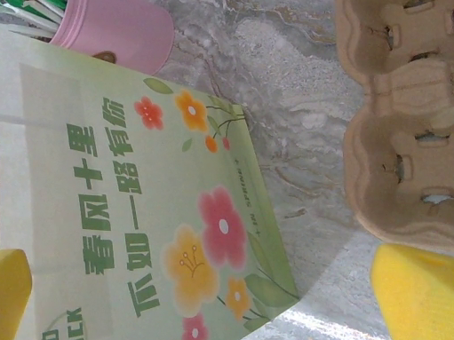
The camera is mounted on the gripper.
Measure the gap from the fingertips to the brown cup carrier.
Approximately 283 mm.
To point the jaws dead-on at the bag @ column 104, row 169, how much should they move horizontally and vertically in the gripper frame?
Move the gripper 57 mm to the left and 38 mm down.
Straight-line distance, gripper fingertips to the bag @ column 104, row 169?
Around 131 mm to the bag.
